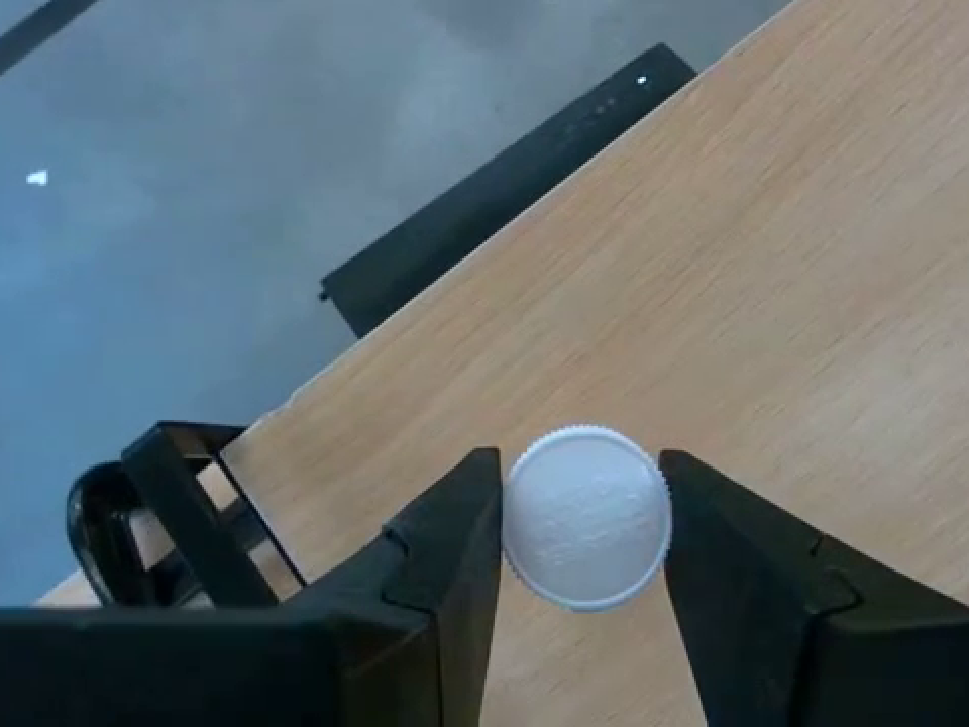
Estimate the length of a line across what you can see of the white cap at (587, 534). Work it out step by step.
True span ≈ 2.7 cm
Opposite edges: (587, 427), (587, 610)
Apparent span = 610 − 427 = 183 px
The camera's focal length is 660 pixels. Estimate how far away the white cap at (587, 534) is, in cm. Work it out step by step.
Distance from the camera = focal length × true span ÷ apparent span = 660 × 2.7 ÷ 183 = 9.7 cm
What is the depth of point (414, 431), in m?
0.160
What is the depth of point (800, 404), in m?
0.153
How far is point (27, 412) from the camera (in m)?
1.122
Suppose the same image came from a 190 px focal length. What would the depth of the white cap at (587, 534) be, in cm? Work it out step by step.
Distance from the camera = focal length × true span ÷ apparent span = 190 × 2.7 ÷ 183 = 2.8 cm
